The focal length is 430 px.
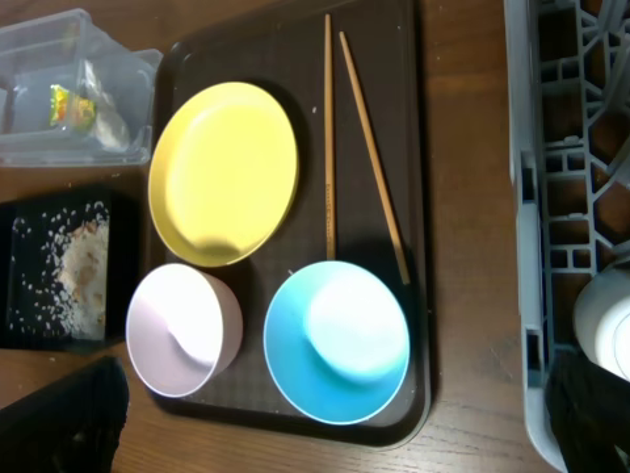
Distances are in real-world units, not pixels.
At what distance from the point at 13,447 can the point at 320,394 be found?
0.291 m

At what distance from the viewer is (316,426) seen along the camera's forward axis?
0.364 m

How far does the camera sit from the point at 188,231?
0.454 metres

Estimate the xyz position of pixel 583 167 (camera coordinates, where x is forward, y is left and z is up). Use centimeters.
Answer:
(28.5, -18.4, 4.7)

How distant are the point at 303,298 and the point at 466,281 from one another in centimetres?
13.1

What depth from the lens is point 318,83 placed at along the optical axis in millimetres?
401

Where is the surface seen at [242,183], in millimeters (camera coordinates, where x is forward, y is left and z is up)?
(430, 73, 53)

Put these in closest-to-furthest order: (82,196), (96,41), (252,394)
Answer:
1. (252,394)
2. (96,41)
3. (82,196)

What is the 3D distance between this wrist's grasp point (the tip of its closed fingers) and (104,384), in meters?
0.048

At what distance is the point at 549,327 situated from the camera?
28.3 centimetres

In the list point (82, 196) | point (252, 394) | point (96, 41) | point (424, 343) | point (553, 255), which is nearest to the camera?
point (553, 255)

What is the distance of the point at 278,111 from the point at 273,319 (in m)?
0.192

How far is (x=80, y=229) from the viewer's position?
1.765 ft

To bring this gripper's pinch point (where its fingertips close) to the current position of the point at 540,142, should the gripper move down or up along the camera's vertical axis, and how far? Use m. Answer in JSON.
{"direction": "up", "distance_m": 0.097}

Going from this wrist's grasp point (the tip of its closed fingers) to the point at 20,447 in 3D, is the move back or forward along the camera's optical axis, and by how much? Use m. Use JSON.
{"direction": "back", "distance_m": 0.025}

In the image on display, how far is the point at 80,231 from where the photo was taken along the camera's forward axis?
53.7cm

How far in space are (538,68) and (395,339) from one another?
8.81 inches

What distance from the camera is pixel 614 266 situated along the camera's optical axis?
26.4 cm

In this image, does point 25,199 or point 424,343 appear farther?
point 25,199

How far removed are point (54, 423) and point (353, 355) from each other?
0.972ft

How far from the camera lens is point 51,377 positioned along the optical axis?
21.21 inches

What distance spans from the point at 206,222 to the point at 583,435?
1.332 ft

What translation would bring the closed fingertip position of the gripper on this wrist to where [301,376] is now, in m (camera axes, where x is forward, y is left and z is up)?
(0.254, 0.014, -0.080)

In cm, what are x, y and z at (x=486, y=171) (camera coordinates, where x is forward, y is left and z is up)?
(32.5, -13.3, 5.0)

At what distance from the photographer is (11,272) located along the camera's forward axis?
1.966 feet

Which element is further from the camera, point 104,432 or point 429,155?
point 429,155
